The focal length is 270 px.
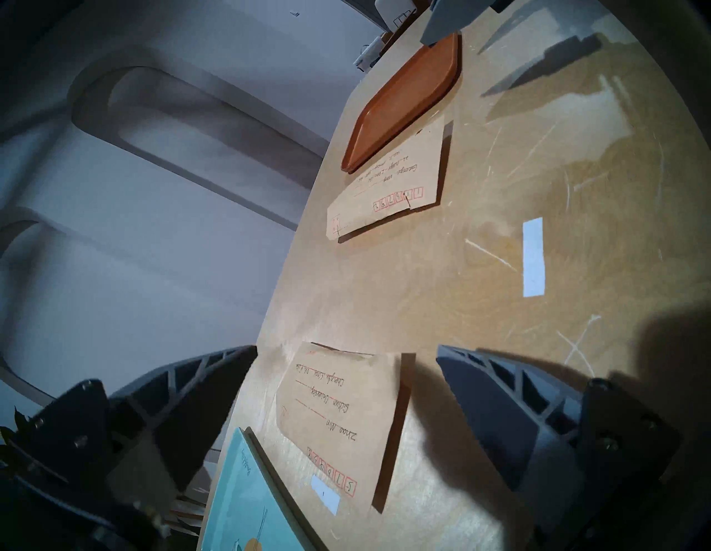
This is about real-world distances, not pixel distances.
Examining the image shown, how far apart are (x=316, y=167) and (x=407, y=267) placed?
6.706 feet

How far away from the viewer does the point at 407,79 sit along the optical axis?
1.278ft

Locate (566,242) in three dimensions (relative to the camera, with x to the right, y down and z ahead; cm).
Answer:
(10.4, -1.5, 11.8)

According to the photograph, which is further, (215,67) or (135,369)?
(215,67)

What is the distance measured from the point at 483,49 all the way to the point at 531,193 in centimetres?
22.2

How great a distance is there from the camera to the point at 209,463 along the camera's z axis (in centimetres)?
112.6

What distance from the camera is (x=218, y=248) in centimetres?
137.4

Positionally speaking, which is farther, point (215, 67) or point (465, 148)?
point (215, 67)

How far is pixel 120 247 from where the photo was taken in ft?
3.690

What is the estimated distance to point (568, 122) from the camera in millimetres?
135

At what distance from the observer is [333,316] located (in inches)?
11.39

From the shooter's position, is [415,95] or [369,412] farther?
[415,95]

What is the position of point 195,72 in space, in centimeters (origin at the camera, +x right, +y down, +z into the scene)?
(-104.3, -135.0, 155.3)

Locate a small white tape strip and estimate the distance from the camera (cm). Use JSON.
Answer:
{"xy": [325, 495], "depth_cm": 18.7}

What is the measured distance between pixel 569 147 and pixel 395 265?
0.148 meters

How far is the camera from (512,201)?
155mm

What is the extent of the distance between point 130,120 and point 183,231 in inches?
36.12

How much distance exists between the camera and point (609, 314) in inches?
3.59
